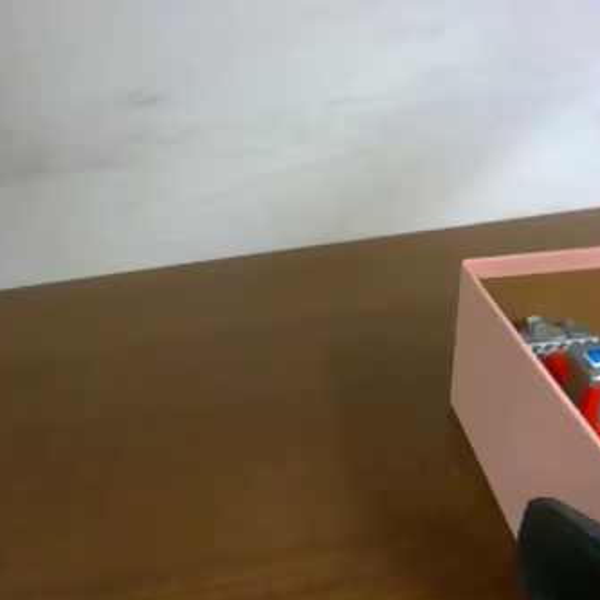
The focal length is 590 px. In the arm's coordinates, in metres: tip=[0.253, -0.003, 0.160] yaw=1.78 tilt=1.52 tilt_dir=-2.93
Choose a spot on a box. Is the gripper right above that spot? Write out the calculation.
Box: pixel (550, 451)
Spot straight below the gripper: below the picture
Gap right in the picture ~ 0.119 m
Gap up in the picture ~ 0.122 m
Picture right, in the arm's axes = (cos(yaw), sin(yaw)) = (cos(1.78), sin(1.78)) = (-0.208, 0.978)
Picture up, in the arm's axes = (-sin(yaw), cos(yaw)) = (-0.978, -0.208)
Move = gap right * picture right + gap up * picture up = 0.119 * (-0.208, 0.978) + 0.122 * (-0.978, -0.208) = (-0.144, 0.091) m
Goal = tip + move = (0.253, -0.003) + (-0.144, 0.091) = (0.109, 0.088) m
Distance to move = sqrt((-0.144)**2 + 0.091**2) = 0.170 m
Lined up (within 0.02 m)? 0.170 >= 0.02, so no
